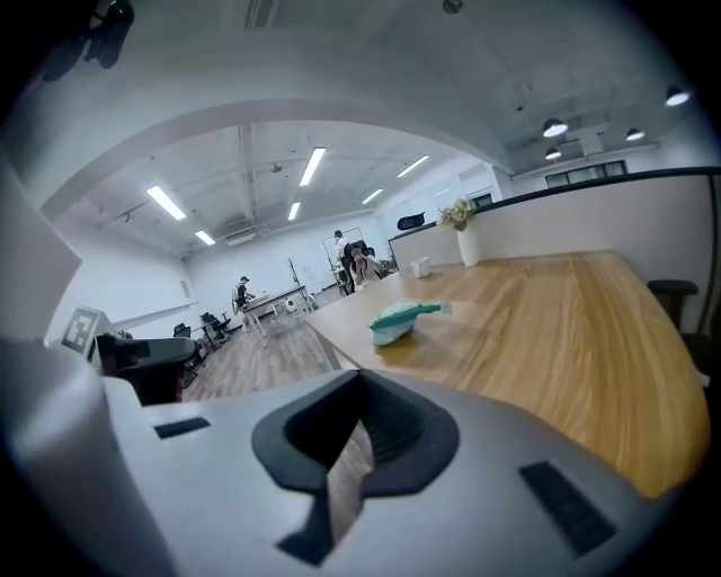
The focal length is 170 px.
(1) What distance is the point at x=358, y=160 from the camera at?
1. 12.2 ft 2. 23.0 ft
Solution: 1.
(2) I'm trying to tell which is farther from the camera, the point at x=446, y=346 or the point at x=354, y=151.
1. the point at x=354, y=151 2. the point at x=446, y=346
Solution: 1.
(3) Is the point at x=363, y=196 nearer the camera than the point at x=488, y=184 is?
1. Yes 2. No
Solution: 2.
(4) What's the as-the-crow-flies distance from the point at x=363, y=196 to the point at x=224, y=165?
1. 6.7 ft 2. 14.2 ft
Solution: 2.
